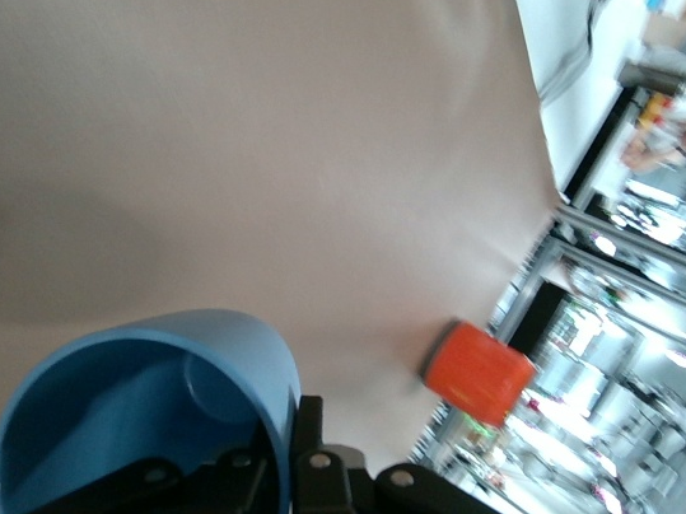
The z-distance from the camera to the can at [480, 372] is 106.3 centimetres.
The camera sees the point at [397, 199] at a depth of 59.8 centimetres.
Of the two, the point at [307, 20] and the point at [582, 118], the farther is the point at [582, 118].
The point at [470, 349] has a depth from the camera of 109.0 centimetres.
Of the point at [526, 112] and the point at [27, 499], the one nearer the lens is the point at [27, 499].
